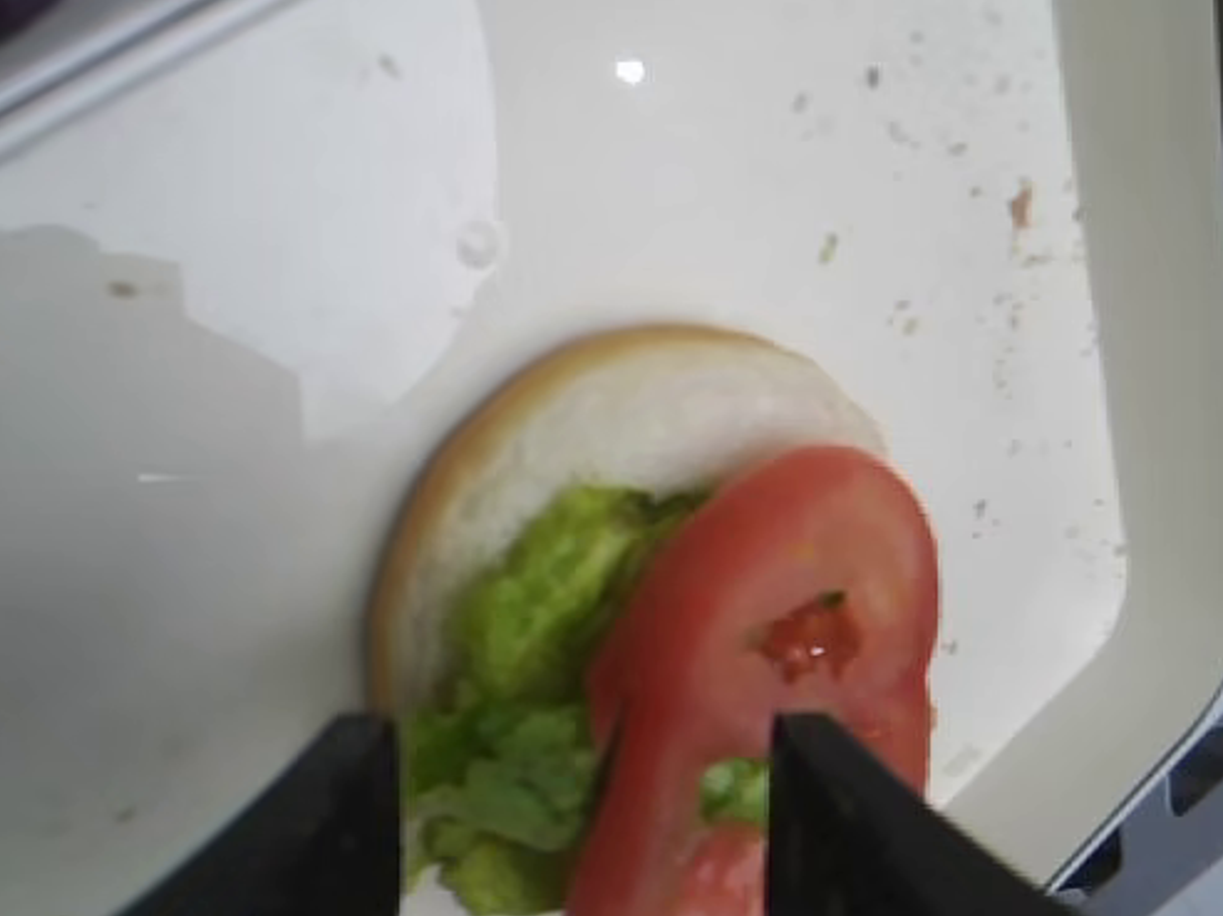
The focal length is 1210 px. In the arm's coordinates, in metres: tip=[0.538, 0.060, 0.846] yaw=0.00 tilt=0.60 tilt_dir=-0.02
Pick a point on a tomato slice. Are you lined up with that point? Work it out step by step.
Tomato slice: pixel (792, 597)
Where the gripper would land, going straight down: (356, 608)
Gap right in the image ≈ 0.049 m
Gap up in the image ≈ 0.000 m
Image right, in the arm's axes = (cos(yaw), sin(yaw)) = (cos(0.00), sin(0.00)) = (1.000, 0.000)
Image up, in the arm's axes = (-sin(yaw), cos(yaw)) = (0.000, 1.000)
Move = gap right · image right + gap up · image up = 0.049 · (1.000, 0.000) + 0.000 · (0.000, 1.000) = (0.049, 0.000) m
Target = tip + move = (0.538, 0.060) + (0.049, 0.000) = (0.587, 0.060) m
Distance to move = √(0.049² + 0.000²) = 0.049 m
Lined up (within 0.02 m)? 0.049 ≥ 0.02, so no
